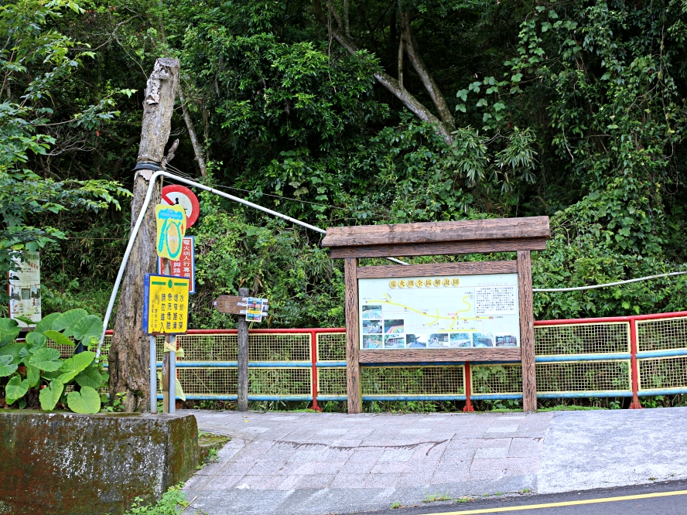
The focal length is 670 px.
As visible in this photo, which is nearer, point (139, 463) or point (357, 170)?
point (139, 463)

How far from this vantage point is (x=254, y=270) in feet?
42.4

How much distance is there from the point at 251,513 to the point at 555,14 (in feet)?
39.7

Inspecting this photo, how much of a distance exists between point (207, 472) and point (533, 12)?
12117mm

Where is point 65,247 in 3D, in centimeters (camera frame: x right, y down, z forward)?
(-705, -25, 1727)

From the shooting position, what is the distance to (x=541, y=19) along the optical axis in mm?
14796

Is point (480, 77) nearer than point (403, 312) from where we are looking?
No

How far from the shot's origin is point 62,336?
26.1 ft

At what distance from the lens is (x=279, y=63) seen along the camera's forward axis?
48.7ft

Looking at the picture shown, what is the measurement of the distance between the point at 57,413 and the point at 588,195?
1092 cm

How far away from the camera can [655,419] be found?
7.93 m

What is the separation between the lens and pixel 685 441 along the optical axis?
690cm

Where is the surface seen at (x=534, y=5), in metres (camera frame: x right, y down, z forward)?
(4.21, -5.54, 14.77)

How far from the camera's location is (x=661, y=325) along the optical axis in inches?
351

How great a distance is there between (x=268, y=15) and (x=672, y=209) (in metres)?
9.96

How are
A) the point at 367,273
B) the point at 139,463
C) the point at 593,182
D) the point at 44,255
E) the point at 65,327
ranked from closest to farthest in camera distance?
1. the point at 139,463
2. the point at 65,327
3. the point at 367,273
4. the point at 593,182
5. the point at 44,255

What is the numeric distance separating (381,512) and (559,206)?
10.2 meters

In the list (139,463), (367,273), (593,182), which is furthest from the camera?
(593,182)

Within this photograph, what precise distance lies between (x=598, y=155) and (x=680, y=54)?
2.65 metres

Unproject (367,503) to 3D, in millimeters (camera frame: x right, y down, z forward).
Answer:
(217, 2265, 6200)

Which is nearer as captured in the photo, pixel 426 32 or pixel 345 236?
pixel 345 236

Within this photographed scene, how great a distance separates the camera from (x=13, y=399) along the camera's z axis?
7.59 metres

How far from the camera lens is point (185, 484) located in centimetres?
695
